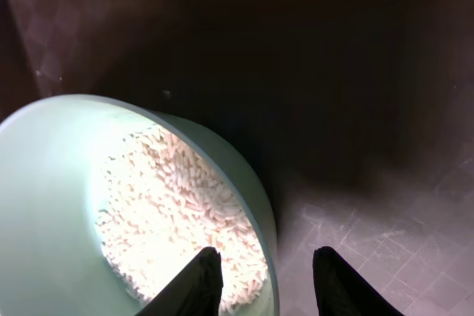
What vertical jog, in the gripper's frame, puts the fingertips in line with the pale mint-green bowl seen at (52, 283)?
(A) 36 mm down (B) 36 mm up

(A)

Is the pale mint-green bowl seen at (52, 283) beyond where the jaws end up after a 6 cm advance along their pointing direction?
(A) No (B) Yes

(A)

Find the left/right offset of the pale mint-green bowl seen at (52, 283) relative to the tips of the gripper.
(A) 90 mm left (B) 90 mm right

(A)

